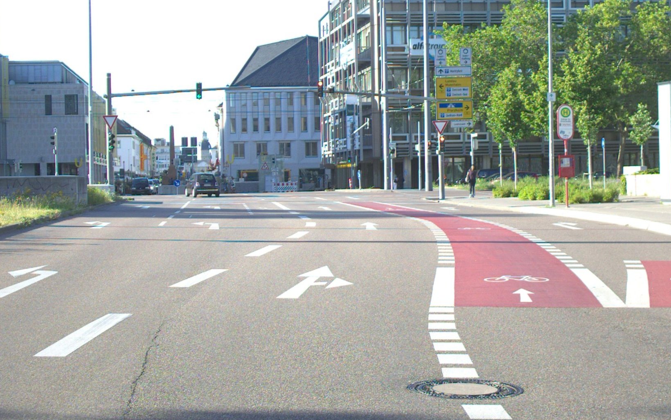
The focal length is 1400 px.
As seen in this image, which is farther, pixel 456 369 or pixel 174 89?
pixel 174 89

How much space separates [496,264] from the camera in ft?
66.5

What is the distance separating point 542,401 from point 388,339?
3.04 meters

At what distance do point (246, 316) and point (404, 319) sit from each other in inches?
60.8

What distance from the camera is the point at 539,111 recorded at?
62.4 m

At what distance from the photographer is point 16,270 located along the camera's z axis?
1886 centimetres

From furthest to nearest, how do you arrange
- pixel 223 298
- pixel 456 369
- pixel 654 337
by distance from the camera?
pixel 223 298 → pixel 654 337 → pixel 456 369

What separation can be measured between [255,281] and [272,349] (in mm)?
5863

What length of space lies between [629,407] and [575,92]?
4776 centimetres

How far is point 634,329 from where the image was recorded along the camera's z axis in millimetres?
12992

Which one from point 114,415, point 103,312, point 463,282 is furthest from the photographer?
point 463,282

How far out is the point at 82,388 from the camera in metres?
9.37

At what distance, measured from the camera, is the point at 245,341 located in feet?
39.2

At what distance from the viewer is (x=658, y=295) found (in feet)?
51.4

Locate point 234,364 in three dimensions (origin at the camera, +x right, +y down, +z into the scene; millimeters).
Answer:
(-758, 1153, 10554)

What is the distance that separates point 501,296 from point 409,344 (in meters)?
4.11

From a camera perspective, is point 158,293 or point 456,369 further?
point 158,293

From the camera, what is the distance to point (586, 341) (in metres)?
12.1

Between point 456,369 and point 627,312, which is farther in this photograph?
point 627,312

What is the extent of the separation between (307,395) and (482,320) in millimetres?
4385

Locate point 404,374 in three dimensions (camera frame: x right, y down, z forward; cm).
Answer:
(50, 119, 1025)

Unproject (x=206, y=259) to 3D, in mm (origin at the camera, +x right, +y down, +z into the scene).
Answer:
(-1964, 750, 21224)

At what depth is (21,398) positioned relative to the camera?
904cm
